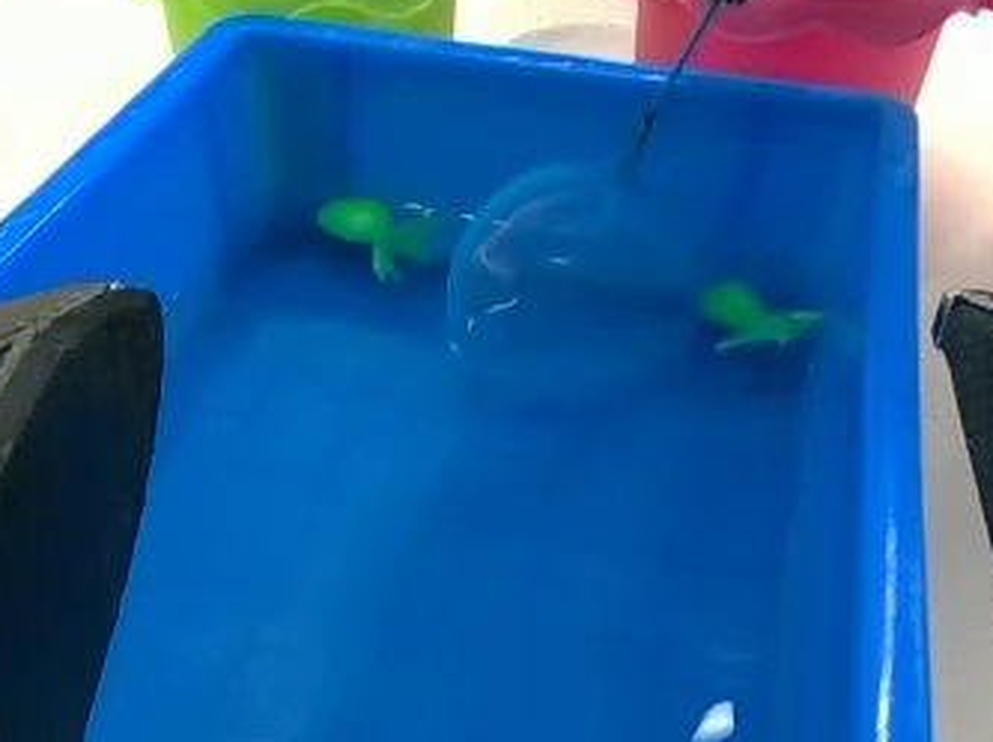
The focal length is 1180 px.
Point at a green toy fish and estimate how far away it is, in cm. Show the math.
Position in the image: (359, 222)
Edge pixels: (318, 222), (426, 254)
Size in the image = √((426 − 318)² + (254 − 222)²) = 113 px
Physical size ≈ 3.4 cm
Distance from the camera = focal length × physical size ÷ size in the image = 1180 × 3.4 ÷ 113 = 35.5 cm
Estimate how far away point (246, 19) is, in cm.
32.9
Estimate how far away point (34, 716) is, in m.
0.068
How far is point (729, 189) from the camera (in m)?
0.302
